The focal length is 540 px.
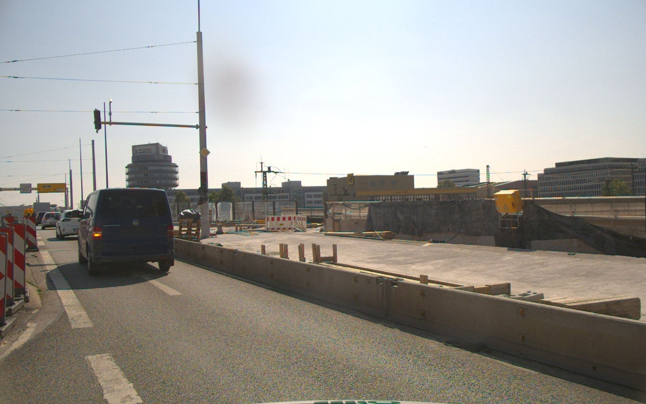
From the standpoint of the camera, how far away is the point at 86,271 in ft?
45.2

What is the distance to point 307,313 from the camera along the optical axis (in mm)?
7847

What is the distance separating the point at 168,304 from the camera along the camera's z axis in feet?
29.0

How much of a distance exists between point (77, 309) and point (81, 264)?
796 cm

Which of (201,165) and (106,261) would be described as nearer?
(106,261)

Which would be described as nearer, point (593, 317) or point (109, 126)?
point (593, 317)

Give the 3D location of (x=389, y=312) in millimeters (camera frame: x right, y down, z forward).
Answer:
(824, 1458, 7314)

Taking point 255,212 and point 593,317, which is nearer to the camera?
point 593,317

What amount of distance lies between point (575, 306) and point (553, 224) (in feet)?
37.5

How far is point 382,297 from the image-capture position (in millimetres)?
7521

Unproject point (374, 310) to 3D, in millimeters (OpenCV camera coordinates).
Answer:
(653, 1494, 7650)

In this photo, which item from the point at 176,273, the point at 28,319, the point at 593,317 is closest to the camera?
the point at 593,317

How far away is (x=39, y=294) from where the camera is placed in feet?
32.7

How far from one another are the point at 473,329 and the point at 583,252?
377 inches

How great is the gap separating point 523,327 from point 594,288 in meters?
5.11

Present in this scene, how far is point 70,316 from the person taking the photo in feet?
26.0

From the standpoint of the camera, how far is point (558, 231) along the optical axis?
633 inches

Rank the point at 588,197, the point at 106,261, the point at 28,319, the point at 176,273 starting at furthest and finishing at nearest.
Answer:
the point at 588,197 → the point at 176,273 → the point at 106,261 → the point at 28,319

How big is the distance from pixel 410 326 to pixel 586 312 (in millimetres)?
2376

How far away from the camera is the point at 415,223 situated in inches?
852

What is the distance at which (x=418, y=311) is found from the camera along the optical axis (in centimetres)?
687

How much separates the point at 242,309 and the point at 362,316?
1931 millimetres

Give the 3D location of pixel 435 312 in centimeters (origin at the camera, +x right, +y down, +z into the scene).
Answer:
(129, 130, 656)
